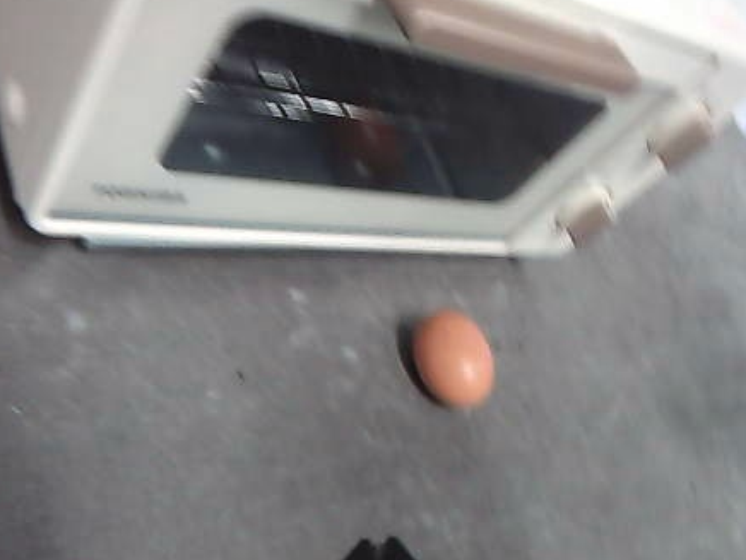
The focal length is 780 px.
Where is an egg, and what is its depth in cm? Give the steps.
Position in the image: (455, 357)
Edges: (432, 315), (477, 405)
Apparent size = √((477 - 432)² + (405 - 315)²) = 101 px
Physical size ≈ 5.9 cm
Depth = focal length · physical size / apparent size = 780 · 5.9 / 101 = 45.6 cm
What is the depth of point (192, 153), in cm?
32.6
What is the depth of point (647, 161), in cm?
47.6
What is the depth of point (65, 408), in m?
0.330
